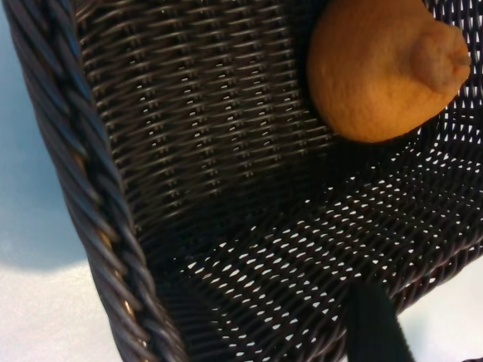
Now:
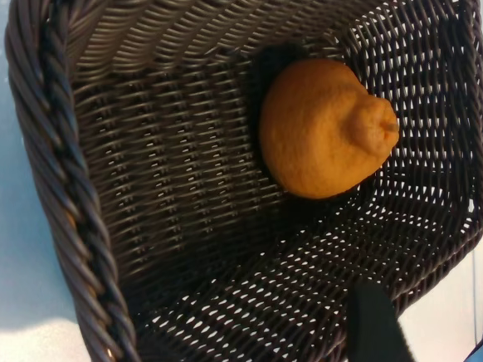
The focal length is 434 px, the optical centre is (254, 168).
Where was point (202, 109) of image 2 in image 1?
[243, 39]
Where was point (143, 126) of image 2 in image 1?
[176, 58]
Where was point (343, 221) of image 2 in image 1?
[399, 168]
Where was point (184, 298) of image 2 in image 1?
[221, 245]
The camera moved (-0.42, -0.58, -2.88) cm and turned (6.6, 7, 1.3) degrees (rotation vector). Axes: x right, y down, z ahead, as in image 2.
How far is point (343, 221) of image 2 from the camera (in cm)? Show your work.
In image 1: (399, 168)
Lens distortion: small
Corrected for the turn = (399, 168) rotated by (-6.6, -7, -1.3) degrees = (343, 215)
Disparity in y = 215 − 221 = -6 px, too small to triangulate
Estimated depth ≈ 30.9 cm
